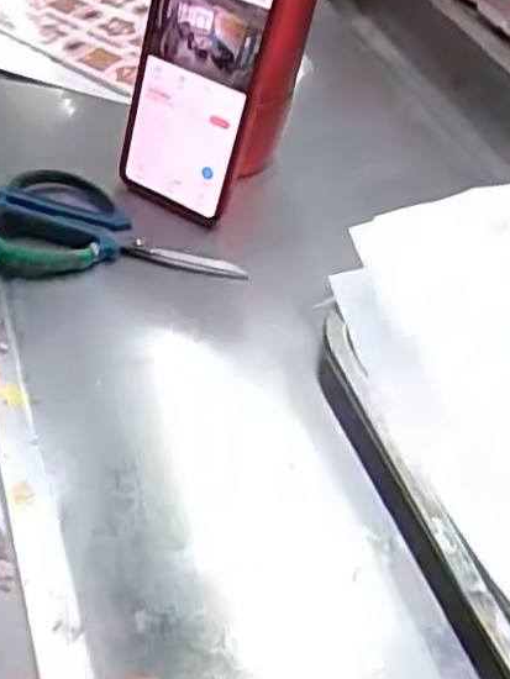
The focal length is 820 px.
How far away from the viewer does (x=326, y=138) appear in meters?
0.641

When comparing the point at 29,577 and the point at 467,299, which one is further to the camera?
the point at 467,299

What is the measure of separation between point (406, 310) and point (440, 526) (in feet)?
0.424

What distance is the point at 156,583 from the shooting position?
0.382 meters

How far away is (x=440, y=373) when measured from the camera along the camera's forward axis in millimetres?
465

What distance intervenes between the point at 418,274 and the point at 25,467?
0.818 ft

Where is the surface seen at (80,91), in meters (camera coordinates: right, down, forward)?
(-0.139, -0.199, 0.631)

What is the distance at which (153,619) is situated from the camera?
0.372m

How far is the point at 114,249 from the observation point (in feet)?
1.649

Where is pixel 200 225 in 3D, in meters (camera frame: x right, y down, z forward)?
(-0.036, -0.076, 0.540)

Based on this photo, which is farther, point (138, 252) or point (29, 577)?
point (138, 252)

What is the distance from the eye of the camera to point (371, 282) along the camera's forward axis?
0.486m

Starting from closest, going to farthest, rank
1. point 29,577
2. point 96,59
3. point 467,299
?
point 29,577
point 467,299
point 96,59

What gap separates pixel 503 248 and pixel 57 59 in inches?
14.94

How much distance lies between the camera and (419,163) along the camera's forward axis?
63.7cm

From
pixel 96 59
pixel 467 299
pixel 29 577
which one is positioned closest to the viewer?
pixel 29 577

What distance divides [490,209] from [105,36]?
365 millimetres

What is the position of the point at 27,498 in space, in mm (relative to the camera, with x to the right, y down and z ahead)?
(-108, 74, 392)

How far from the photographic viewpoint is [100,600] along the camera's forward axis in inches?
14.62

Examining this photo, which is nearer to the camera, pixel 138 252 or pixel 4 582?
pixel 4 582

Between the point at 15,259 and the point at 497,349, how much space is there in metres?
0.285

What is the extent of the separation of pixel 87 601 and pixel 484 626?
17.2 centimetres

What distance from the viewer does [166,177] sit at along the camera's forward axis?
0.535 m
